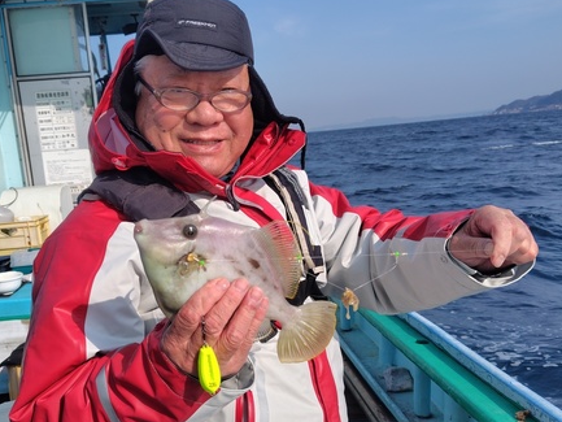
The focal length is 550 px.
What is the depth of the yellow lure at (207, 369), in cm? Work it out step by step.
Endpoints: (203, 344), (214, 394)
Actual size ≈ 5.3 cm
Size in the image = √((214 − 203)² + (394 − 344)²) = 51 px
Distance = focal length × actual size / size in the image = 550 × 5.3 / 51 = 57.2 cm
